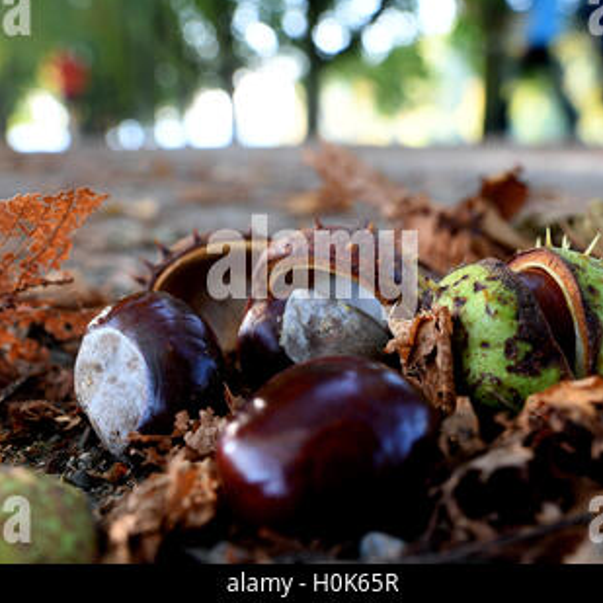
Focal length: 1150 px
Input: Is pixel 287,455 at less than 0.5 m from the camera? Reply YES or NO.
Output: YES
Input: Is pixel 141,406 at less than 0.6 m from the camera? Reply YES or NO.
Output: YES
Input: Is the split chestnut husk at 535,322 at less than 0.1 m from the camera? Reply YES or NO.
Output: NO
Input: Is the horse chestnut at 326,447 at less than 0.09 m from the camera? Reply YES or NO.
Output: NO
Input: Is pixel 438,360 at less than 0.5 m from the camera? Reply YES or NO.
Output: YES
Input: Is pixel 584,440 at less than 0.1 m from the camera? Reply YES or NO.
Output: NO
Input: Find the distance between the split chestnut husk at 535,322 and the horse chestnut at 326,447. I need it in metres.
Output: 0.05 m
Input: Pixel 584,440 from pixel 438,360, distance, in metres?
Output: 0.03 m
